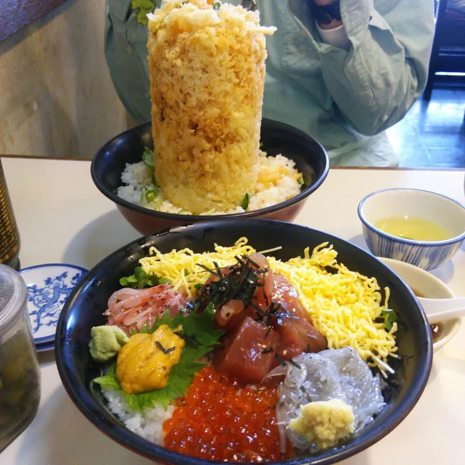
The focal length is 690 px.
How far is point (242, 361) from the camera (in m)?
0.350
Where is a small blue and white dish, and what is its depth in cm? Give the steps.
Location: (48, 297)
Endpoints: (37, 349), (56, 263)
Size in pixels = sqrt((56 - 37)^2 + (349 - 263)^2) = 88 px
Real size ≈ 5.8 cm
Depth = focal length * real size / size in pixels = 690 * 5.8 / 88 = 45.5 cm
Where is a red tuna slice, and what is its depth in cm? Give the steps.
Location: (247, 352)
Endpoints: (229, 375), (268, 327)
Size in pixels = sqrt((268 - 229)^2 + (375 - 327)^2) = 62 px
Real size ≈ 3.2 cm
Depth = focal length * real size / size in pixels = 690 * 3.2 / 62 = 35.6 cm
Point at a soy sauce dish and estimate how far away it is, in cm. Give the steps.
Location: (430, 292)
Endpoints: (390, 258), (452, 336)
Size in pixels = sqrt((452 - 390)^2 + (336 - 258)^2) = 100 px
Real size ≈ 6.2 cm
Depth = focal length * real size / size in pixels = 690 * 6.2 / 100 = 42.8 cm
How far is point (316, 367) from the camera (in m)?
0.348
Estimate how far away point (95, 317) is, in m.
0.373
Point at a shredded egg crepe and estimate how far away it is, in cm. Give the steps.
Location: (316, 289)
Endpoints: (153, 247), (395, 324)
Size in pixels = sqrt((395 - 153)^2 + (324 - 247)^2) = 254 px
Real size ≈ 14.4 cm
Depth = focal length * real size / size in pixels = 690 * 14.4 / 254 = 39.1 cm
